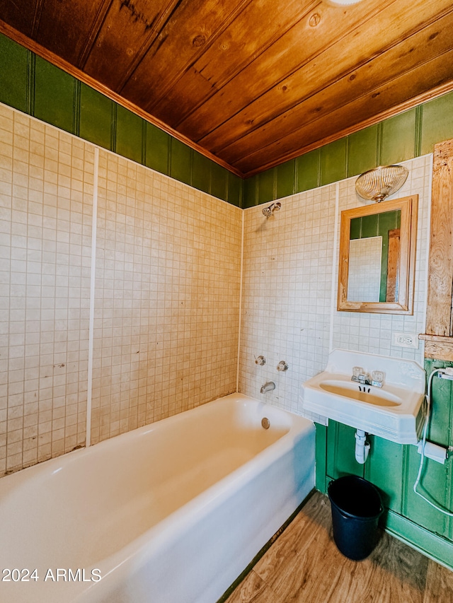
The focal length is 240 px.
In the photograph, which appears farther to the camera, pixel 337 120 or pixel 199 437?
pixel 199 437

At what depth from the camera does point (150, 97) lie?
1428 millimetres

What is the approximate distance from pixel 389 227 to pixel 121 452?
2.11m

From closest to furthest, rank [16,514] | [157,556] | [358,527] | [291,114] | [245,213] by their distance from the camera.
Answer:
1. [157,556]
2. [16,514]
3. [358,527]
4. [291,114]
5. [245,213]

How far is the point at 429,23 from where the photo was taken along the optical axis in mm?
1020

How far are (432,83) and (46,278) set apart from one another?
225 cm

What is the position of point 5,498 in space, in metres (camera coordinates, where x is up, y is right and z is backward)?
(-0.84, -0.95, -1.04)

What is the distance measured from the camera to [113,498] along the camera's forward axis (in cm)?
137

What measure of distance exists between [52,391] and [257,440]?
1494mm

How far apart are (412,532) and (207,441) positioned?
1.32 metres

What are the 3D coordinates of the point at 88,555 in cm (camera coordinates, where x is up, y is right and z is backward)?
(-118, -64, -113)

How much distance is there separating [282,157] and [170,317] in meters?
1.55

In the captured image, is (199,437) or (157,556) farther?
(199,437)

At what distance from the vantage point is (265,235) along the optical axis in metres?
2.10

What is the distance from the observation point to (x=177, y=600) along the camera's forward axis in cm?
93

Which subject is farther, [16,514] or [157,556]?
[16,514]

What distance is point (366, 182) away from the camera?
147 centimetres

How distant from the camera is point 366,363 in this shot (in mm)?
1537

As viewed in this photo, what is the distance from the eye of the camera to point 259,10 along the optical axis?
99 centimetres

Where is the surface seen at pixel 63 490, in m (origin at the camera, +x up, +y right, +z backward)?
(-0.95, -0.82, -1.22)

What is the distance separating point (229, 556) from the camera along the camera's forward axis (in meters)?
1.13

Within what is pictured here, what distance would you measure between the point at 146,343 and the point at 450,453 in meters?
1.82

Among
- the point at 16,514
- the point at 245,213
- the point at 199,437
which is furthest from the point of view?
the point at 245,213
